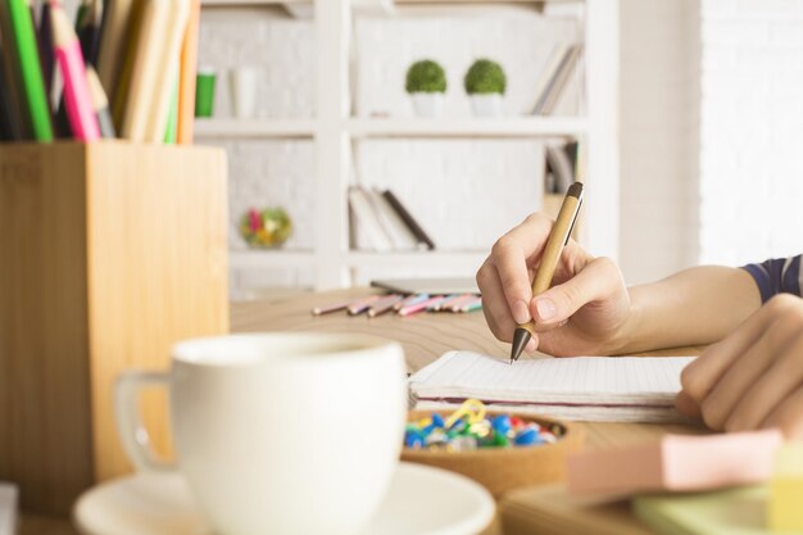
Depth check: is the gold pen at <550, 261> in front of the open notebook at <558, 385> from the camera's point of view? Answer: No
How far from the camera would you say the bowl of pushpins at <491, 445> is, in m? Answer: About 0.803 meters
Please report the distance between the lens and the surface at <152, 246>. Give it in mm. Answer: About 761 millimeters
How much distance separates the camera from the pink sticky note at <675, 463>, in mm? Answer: About 660 millimeters
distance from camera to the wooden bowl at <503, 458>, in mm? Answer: About 762 millimeters
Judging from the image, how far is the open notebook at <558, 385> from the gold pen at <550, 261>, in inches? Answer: About 8.3 inches
